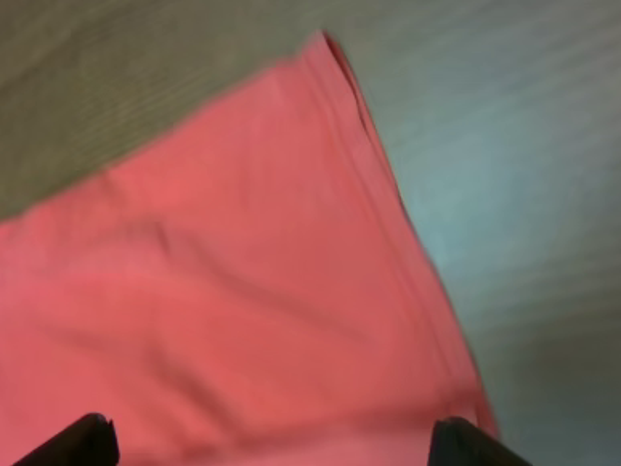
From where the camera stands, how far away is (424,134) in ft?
0.870

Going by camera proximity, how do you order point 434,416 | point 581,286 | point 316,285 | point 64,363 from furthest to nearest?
point 64,363 > point 316,285 > point 434,416 > point 581,286

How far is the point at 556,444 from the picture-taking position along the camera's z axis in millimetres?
243

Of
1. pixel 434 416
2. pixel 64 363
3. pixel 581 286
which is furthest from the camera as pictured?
pixel 64 363

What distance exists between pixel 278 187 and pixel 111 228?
4.75 inches

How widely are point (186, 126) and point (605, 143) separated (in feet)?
0.716

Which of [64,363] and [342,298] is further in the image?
[64,363]

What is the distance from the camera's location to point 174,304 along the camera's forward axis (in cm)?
31.4

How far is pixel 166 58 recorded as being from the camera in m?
0.319

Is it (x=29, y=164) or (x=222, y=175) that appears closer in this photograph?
(x=222, y=175)

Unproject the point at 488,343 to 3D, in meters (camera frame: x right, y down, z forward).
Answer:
(0.085, 0.053, 0.254)

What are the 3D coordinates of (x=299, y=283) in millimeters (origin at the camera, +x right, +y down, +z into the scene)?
(-7, 28, 287)

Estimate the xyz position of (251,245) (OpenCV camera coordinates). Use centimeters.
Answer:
(-3.4, 0.7, 29.7)

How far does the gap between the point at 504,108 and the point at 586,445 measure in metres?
0.158

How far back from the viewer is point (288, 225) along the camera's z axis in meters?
0.289

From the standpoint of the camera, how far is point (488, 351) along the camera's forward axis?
0.832ft

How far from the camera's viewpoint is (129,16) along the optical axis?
329 millimetres

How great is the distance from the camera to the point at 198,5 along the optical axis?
311mm

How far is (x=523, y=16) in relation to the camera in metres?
0.251

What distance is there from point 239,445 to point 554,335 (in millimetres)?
179

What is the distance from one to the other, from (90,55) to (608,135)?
0.997 ft

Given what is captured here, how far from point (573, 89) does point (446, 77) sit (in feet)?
0.183

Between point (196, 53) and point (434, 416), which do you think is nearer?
point (434, 416)
